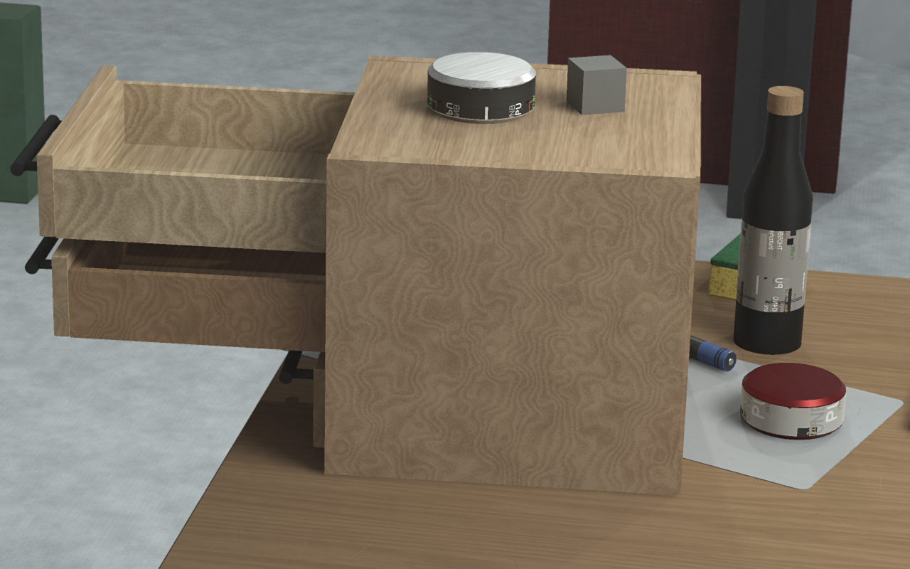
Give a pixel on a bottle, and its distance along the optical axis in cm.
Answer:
(775, 235), 225.9 cm

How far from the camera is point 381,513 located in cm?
199.3

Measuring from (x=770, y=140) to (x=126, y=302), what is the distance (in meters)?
0.580

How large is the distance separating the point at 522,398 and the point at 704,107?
3.021 metres

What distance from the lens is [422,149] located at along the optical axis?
1.986 metres

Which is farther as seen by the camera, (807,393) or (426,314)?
(807,393)

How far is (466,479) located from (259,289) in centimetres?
21.7

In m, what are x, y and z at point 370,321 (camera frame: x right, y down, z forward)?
(-0.065, 0.028, 2.003)

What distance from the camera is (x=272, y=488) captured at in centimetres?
202.8

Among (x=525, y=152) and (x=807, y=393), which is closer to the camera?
(x=525, y=152)

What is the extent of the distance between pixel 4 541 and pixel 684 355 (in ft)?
5.927

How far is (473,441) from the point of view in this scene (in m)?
2.032

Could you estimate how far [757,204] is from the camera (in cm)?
225.6

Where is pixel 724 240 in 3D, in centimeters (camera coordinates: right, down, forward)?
(48.5, -7.9, 474.7)

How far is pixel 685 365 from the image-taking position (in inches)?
78.74

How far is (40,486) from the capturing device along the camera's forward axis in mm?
3748

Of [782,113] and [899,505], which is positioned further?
[782,113]

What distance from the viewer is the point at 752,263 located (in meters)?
2.277
